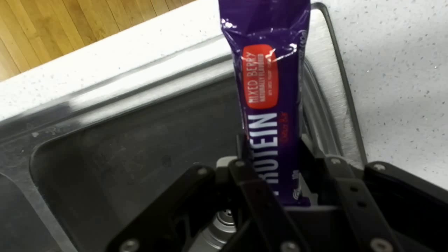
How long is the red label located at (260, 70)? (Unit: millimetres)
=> approximately 34 mm
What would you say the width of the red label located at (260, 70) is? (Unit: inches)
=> approximately 0.7 in
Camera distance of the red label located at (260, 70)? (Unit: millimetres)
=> approximately 133 mm
